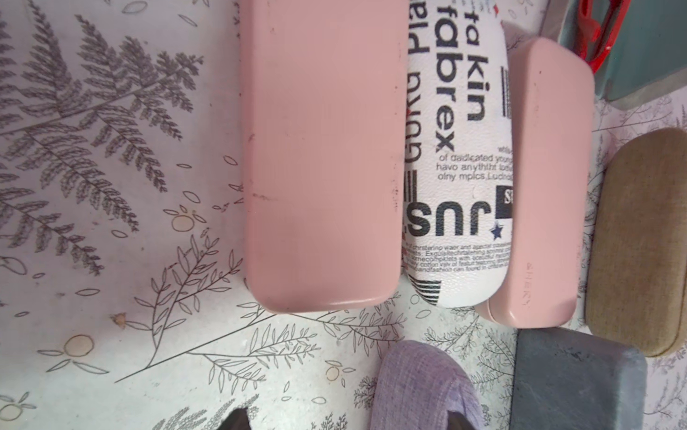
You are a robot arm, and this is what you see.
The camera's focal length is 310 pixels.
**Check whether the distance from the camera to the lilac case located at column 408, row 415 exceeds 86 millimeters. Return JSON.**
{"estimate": true}

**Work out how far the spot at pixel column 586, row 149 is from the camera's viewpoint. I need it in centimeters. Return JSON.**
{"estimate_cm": 20.2}

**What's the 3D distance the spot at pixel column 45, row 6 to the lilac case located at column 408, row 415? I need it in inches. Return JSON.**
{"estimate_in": 8.0}

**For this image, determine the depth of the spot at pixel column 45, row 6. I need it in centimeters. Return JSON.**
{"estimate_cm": 12.0}

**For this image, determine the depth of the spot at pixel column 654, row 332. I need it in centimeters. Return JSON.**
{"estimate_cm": 20.7}

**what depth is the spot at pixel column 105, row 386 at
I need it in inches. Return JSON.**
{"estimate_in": 4.8}

